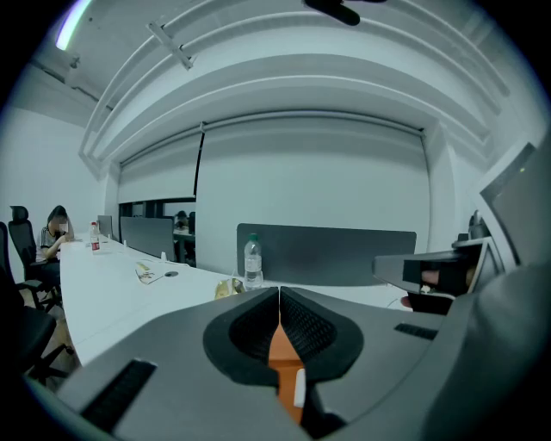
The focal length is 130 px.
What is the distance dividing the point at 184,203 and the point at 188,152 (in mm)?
499

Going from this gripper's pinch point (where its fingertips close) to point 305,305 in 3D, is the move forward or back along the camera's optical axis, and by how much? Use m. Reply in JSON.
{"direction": "back", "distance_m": 0.036}

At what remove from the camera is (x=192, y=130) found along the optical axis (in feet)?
2.878

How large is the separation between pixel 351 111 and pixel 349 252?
3.082 ft

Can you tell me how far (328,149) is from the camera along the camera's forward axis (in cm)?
73.2

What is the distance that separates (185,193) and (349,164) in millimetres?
1237

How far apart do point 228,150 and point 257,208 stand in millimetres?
501

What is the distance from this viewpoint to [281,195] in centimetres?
79.6

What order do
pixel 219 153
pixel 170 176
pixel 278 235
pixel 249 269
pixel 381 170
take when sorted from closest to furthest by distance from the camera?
1. pixel 249 269
2. pixel 278 235
3. pixel 381 170
4. pixel 219 153
5. pixel 170 176

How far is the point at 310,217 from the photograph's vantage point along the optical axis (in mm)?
770

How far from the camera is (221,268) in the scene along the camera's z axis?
890 mm

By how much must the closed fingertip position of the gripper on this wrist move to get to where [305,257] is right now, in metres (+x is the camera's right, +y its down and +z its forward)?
(0.109, 0.092, 0.407)

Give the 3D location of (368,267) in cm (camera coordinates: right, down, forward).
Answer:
(39.3, 19.7, 47.6)

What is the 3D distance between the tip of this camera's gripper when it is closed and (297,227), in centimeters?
40.9

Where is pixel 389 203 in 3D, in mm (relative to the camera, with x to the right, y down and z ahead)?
(719, -115, 673)

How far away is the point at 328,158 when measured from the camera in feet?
2.411

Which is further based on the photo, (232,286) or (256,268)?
(256,268)

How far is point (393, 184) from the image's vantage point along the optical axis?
662mm

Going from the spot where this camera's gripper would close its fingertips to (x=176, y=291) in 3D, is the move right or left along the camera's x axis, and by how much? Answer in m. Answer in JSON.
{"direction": "left", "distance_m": 0.402}

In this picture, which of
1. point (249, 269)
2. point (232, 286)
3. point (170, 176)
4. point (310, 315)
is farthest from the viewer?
point (170, 176)

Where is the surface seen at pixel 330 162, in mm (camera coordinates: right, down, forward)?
(332, -370, 734)

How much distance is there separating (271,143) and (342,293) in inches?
36.91

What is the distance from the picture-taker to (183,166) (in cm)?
93.6

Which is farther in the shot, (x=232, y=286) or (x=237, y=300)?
(x=232, y=286)

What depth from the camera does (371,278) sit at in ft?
1.567

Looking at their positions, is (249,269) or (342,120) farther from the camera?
(342,120)

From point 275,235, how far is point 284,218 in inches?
11.20
